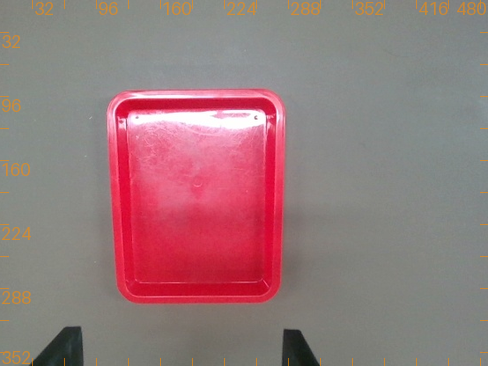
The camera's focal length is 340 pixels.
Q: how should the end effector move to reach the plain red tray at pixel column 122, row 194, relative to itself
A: The plain red tray at pixel column 122, row 194 is 11.9 centimeters left, 4.4 centimeters up and 37.6 centimeters forward.
